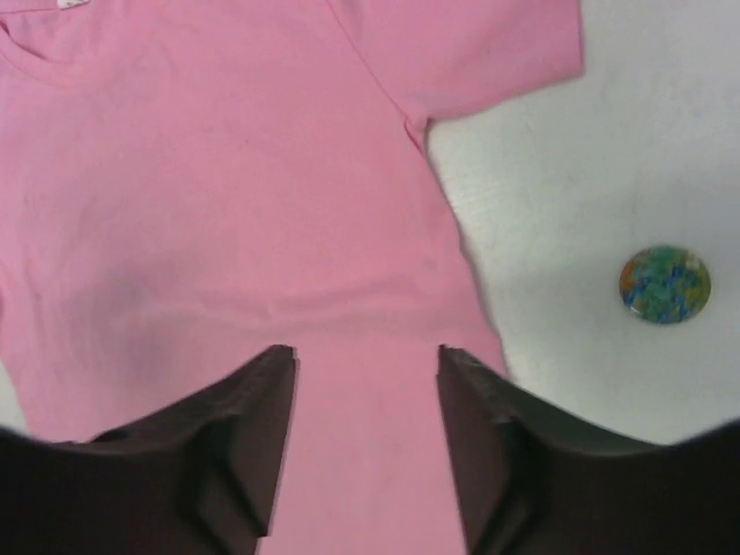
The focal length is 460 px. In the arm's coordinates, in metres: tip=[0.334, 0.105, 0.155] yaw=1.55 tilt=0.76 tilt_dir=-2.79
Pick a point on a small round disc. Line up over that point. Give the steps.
Small round disc: pixel (664, 280)
Spot straight below the gripper: (438, 268)
Error right in the picture ≈ 0.125 m
Error up in the picture ≈ 0.001 m
Picture right, in the arm's axes = (cos(yaw), sin(yaw)) = (cos(1.55), sin(1.55)) = (0.021, 1.000)
Picture up, in the arm's axes = (-sin(yaw), cos(yaw)) = (-1.000, 0.021)
Move = error right × picture right + error up × picture up = 0.125 × (0.021, 1.000) + 0.001 × (-1.000, 0.021) = (0.002, 0.125) m
New position = tip + move = (0.334, 0.105) + (0.002, 0.125) = (0.336, 0.230) m
Distance to move = √(0.002² + 0.125²) = 0.125 m
Lined up before the move (within 0.02 m)? 0.125 ≥ 0.02, so no
